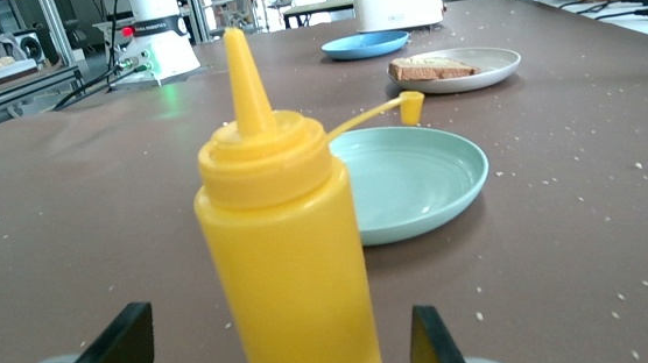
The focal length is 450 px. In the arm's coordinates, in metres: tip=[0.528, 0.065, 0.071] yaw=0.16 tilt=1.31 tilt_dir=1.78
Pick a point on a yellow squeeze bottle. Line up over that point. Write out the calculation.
Yellow squeeze bottle: pixel (273, 203)
Where the gripper would land: (286, 316)
Error right in the picture ≈ 0.010 m (measured parallel to the ground, though from here the point appears left of the landing spot)
Error up in the picture ≈ -0.026 m (measured parallel to the ground, though from here the point appears above the landing spot)
Picture right, in the arm's axes = (cos(yaw), sin(yaw)) = (cos(0.16), sin(0.16)) = (0.987, 0.159)
Picture up, in the arm's axes = (-sin(yaw), cos(yaw)) = (-0.159, 0.987)
Move = error right × picture right + error up × picture up = 0.010 × (0.987, 0.159) + (-0.026) × (-0.159, 0.987) = (0.014, -0.024) m
Goal = tip + move = (0.528, 0.065) + (0.014, -0.024) = (0.542, 0.041) m
Distance to move = √(0.014² + (-0.024)²) = 0.028 m
Lined up to begin with (within 0.02 m)? 0.028 ≥ 0.02, so no
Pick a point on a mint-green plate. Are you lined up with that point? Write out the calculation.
Mint-green plate: pixel (415, 176)
Where the gripper would land: (286, 316)
Error right in the picture ≈ 0.091 m
Error up in the picture ≈ 0.239 m
Picture right, in the arm's axes = (cos(yaw), sin(yaw)) = (cos(0.16), sin(0.16)) = (0.987, 0.159)
Picture up, in the arm's axes = (-sin(yaw), cos(yaw)) = (-0.159, 0.987)
Move = error right × picture right + error up × picture up = 0.091 × (0.987, 0.159) + 0.239 × (-0.159, 0.987) = (0.052, 0.250) m
Goal = tip + move = (0.528, 0.065) + (0.052, 0.250) = (0.580, 0.315) m
Distance to move = √(0.052² + 0.250²) = 0.255 m
Lined up (within 0.02 m)? 0.255 ≥ 0.02, so no
